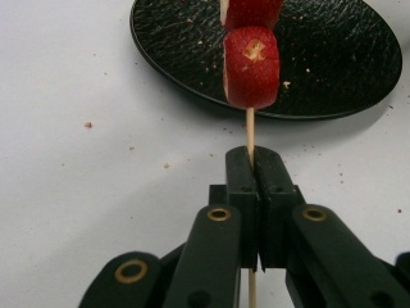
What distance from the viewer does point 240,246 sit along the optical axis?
6.3 centimetres

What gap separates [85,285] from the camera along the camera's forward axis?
0.124m

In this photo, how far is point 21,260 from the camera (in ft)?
0.422

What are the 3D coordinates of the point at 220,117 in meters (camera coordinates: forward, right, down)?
(0.183, 0.010, -0.024)

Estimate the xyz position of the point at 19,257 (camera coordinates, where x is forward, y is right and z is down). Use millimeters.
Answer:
(129, -83, 46)

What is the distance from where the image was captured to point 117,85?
0.195 metres

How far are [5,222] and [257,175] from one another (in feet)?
0.410

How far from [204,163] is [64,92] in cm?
10.6

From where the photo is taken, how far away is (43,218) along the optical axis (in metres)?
0.140

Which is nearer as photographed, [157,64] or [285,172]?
[285,172]

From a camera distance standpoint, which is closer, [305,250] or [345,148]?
[305,250]

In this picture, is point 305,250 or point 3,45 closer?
point 305,250

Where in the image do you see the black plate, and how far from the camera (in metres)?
(334, 58), 0.211 metres

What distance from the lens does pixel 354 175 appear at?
16.3 centimetres

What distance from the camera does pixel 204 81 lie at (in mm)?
176

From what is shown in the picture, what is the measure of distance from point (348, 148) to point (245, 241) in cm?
12.9

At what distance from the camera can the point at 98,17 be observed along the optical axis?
241 millimetres

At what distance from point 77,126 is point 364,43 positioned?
0.223 metres

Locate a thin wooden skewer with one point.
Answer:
(249, 131)
